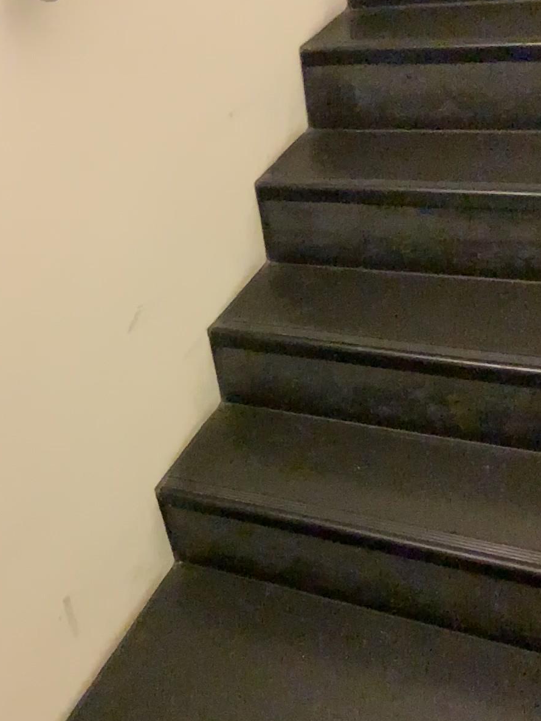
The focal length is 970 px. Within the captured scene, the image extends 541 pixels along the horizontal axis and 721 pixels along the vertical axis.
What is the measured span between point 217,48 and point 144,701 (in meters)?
1.11

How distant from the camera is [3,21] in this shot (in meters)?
1.21

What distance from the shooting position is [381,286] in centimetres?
184

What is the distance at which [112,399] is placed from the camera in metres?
1.54

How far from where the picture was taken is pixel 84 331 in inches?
57.3

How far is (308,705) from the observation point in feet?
4.84

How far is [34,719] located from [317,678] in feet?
1.45

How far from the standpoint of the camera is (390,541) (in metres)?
1.52

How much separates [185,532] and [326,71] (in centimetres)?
97

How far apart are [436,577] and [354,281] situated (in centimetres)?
62

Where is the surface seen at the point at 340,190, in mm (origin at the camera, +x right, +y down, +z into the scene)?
(133, -324, 1860)

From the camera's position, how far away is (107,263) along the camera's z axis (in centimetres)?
149

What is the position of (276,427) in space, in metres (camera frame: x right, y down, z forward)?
(0.01, 0.12, 1.78)

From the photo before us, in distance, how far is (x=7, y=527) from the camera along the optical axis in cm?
134

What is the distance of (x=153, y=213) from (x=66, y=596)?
2.07 feet

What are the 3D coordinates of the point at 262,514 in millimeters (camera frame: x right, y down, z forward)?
(-13, 258, 1617)

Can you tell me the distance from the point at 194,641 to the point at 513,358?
2.32ft

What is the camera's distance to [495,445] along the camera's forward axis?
162 centimetres
